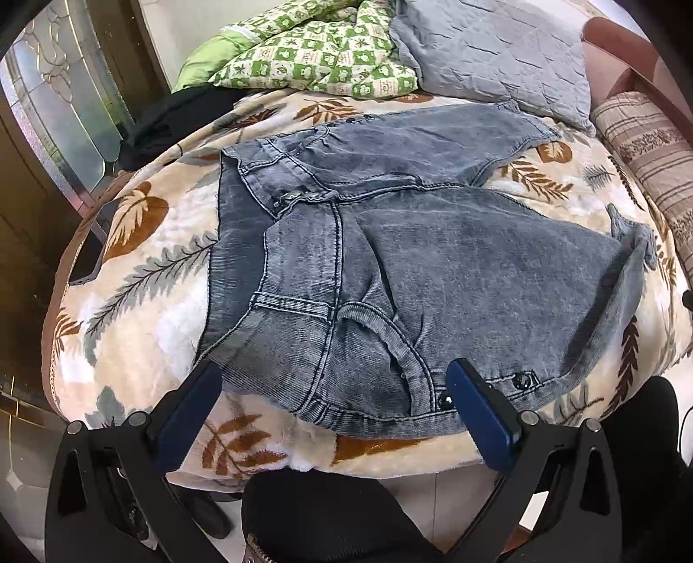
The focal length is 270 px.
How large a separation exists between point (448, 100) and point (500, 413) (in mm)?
607

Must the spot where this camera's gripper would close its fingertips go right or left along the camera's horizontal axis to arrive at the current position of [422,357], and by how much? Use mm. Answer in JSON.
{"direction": "right", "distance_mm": 57}

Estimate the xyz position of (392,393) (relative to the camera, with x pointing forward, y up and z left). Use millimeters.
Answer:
(155, -69, -37)

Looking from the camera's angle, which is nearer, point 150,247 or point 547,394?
point 547,394

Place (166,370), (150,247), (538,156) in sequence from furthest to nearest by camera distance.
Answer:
(538,156) > (150,247) > (166,370)

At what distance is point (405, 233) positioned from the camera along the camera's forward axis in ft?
0.689

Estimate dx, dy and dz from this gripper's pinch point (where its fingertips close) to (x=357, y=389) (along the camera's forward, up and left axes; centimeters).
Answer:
(2.9, -3.2, -1.6)

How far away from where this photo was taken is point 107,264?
24.9 centimetres

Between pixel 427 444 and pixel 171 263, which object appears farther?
pixel 171 263

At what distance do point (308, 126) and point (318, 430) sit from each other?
40.6 centimetres

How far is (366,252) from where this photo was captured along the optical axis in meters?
0.201

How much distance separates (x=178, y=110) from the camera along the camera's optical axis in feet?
1.278

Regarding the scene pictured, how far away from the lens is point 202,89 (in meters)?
0.415

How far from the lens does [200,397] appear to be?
0.083 meters

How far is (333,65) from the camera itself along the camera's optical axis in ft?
1.274

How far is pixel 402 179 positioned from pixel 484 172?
11.1 centimetres

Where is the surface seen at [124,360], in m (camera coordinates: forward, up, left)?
(0.190, -0.074, 0.200)

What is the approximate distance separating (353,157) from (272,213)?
11.8 centimetres

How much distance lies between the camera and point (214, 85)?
0.421 meters

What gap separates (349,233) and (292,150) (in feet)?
0.542

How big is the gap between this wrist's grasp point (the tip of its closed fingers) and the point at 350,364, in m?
0.041

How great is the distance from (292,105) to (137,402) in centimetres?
53.8

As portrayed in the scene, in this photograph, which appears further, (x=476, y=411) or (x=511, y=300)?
(x=511, y=300)

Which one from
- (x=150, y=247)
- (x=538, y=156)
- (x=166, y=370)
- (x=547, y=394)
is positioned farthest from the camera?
(x=538, y=156)

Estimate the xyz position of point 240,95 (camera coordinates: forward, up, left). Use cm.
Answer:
(44.7, 40.5, 20.1)

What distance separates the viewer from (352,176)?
0.874 feet

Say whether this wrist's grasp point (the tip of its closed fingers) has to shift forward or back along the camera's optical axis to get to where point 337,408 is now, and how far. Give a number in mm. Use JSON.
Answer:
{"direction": "forward", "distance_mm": 23}
